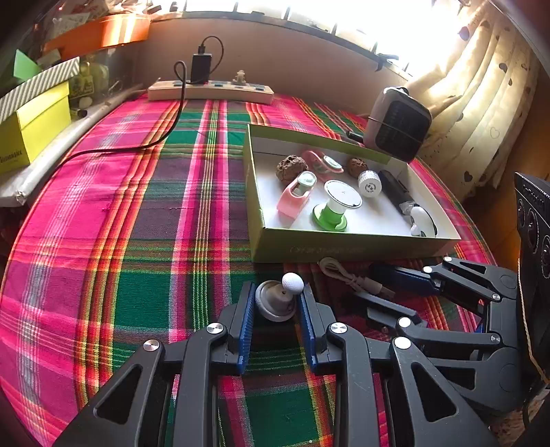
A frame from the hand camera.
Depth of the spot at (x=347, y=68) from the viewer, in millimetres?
446 mm

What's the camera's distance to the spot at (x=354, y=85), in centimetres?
48.8 cm

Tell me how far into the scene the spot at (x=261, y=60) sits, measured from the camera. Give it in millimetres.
424 mm

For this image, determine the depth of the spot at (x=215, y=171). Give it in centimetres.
19.4 cm

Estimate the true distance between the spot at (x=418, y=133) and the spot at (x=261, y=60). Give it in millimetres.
430 mm

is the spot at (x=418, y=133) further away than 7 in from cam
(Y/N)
Y

